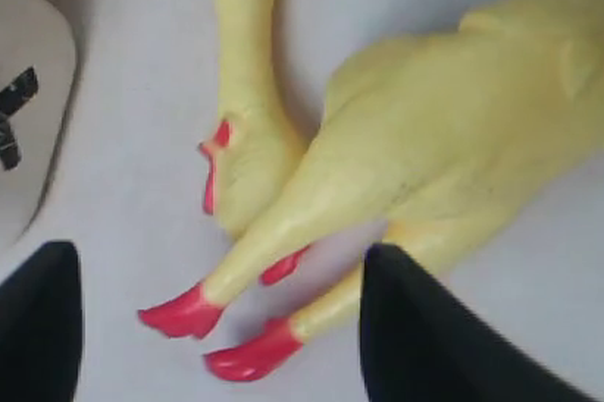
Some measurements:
<question>Does the red feet at (254,360) lie on the left-hand or right-hand side of the gripper?</question>
<answer>right</answer>
<question>Going 3 in along the direction the fingers point: short of the red feet at (254,360) still?</question>
<answer>yes</answer>
